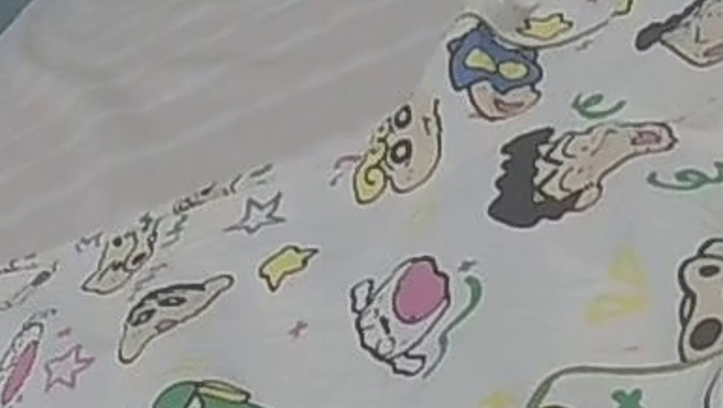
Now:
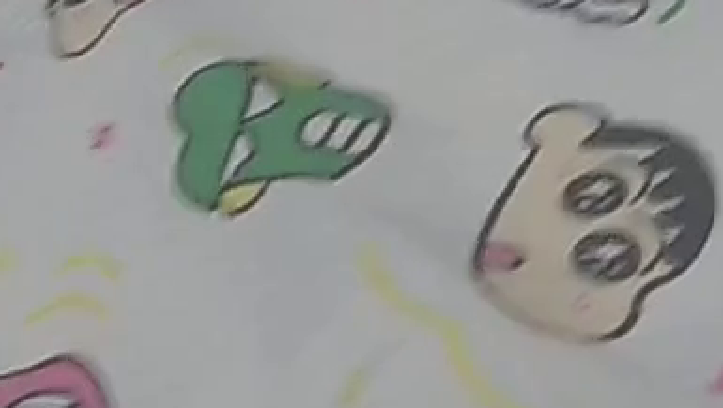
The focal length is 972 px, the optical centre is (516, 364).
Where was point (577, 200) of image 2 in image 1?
out of view
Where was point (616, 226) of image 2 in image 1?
out of view
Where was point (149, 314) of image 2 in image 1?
out of view
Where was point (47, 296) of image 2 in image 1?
out of view
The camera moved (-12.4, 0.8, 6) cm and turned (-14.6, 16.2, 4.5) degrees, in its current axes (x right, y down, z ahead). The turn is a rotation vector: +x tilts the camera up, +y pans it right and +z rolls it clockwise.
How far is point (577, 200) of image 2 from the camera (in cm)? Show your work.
Match in image 1: out of view, so can't triangulate
Estimated depth ≈ 16.3 cm
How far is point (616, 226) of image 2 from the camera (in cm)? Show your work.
Match in image 1: out of view, so can't triangulate
Estimated depth ≈ 15.8 cm
